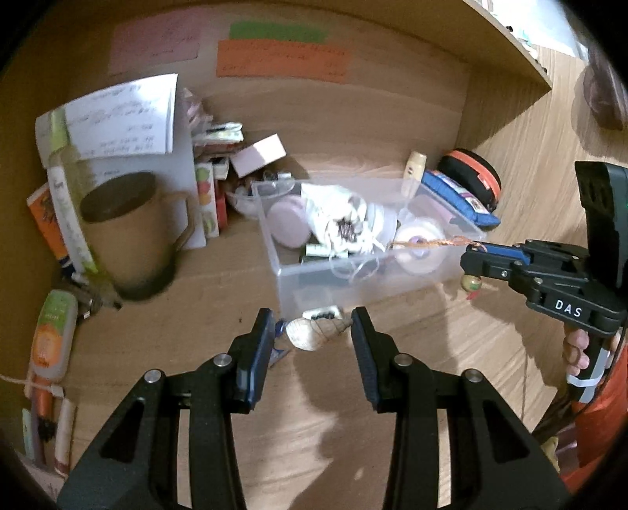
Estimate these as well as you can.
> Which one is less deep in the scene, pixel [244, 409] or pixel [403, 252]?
pixel [244, 409]
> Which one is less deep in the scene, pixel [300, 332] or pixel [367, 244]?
pixel [300, 332]
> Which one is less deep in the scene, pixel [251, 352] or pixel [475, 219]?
pixel [251, 352]
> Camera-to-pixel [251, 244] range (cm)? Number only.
30.9
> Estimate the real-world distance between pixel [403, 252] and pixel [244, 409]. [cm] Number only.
18.4
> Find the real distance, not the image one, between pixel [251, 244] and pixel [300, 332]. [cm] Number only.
20.7
